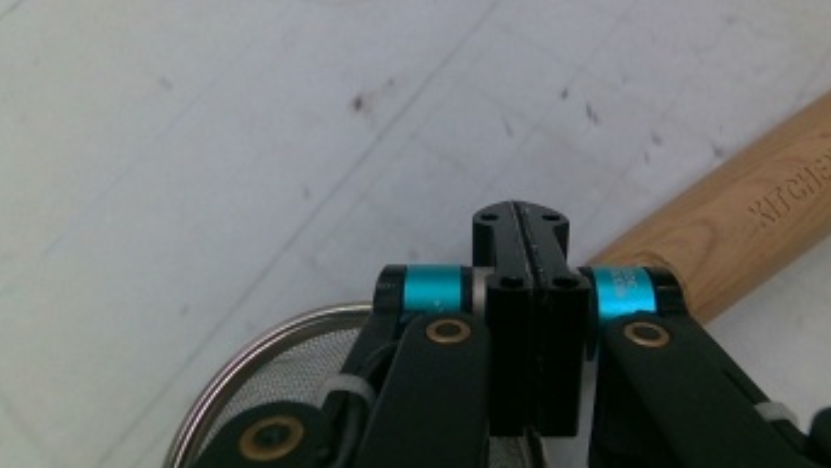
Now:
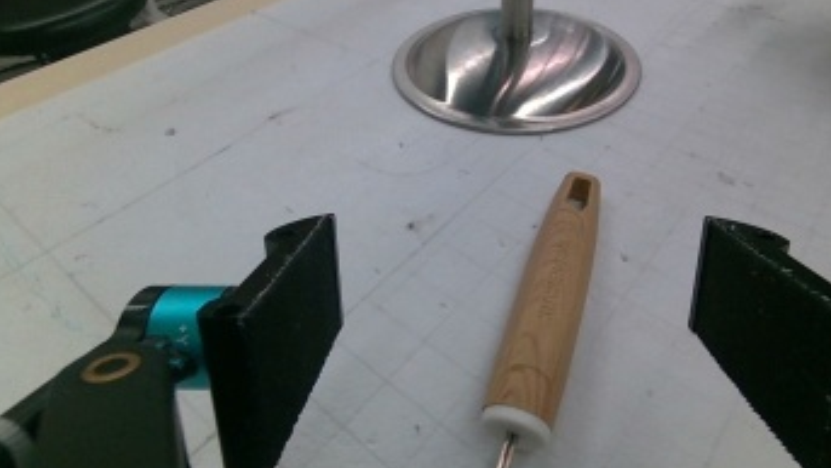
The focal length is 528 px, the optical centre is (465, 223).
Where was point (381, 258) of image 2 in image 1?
[313, 167]
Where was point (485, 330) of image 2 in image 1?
hidden
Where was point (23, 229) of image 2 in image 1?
out of view
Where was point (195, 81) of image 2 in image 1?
out of view
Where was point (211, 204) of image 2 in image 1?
[47, 79]
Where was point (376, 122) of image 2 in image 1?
out of view
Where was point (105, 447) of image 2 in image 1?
on the gripper
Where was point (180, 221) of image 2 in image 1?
[1, 114]
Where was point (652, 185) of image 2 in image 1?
out of view
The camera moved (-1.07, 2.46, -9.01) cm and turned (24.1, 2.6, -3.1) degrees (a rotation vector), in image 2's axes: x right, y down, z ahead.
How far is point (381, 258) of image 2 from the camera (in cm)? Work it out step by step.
In image 1: (313, 167)
Lens distortion: small
Without the rotation = (313, 167) rotated by (-24.1, -2.6, 3.1) degrees = (276, 386)
Parallax in y = 386 − 258 = 128 px
Pixels from centre = 386 − 223 = 163 px
Depth = (focal length × move down − pixels from centre × move ahead) ÷ parallax = (528 × 2.46 − 163 × (-9.01)) ÷ 128 = (1298.88 − (-1468.63)) ÷ 128 = 2767.51 ÷ 128 = 21.6 cm
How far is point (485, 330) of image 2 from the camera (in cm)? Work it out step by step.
In image 1: hidden, so can't triangulate
Depth by eye ≈ 18.9 cm
